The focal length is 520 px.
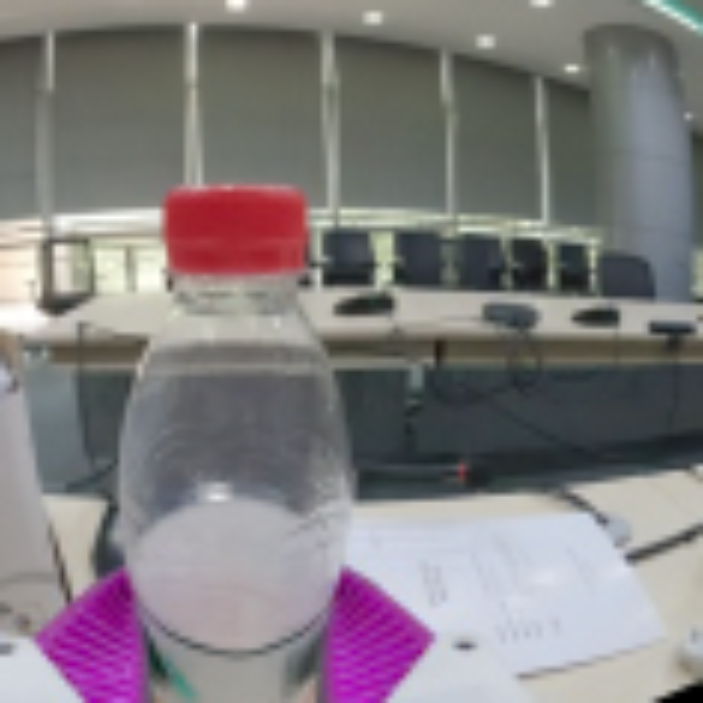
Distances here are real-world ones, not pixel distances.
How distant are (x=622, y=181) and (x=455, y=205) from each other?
6.606 ft

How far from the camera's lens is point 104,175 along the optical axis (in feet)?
13.726

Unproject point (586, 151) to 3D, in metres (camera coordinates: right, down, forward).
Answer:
(3.105, -2.451, 5.726)

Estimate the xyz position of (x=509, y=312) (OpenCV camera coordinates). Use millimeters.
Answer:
(548, -131, 1728)

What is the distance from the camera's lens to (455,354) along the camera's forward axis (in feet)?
5.282

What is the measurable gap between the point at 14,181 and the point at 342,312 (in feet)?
12.936

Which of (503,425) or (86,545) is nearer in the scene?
(86,545)

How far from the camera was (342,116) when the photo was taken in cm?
478.4

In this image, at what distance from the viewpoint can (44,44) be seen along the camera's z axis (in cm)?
360.6

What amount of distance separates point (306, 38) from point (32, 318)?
385.0 cm

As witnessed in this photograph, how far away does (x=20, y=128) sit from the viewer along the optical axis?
376.2 cm

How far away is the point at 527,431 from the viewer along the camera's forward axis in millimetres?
2061

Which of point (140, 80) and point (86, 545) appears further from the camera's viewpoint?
point (140, 80)

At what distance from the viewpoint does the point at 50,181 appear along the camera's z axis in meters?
4.012

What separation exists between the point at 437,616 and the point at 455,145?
5.496m

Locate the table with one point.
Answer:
(670, 503)

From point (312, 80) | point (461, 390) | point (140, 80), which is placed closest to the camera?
point (461, 390)

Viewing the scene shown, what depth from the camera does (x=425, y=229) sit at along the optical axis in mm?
5311
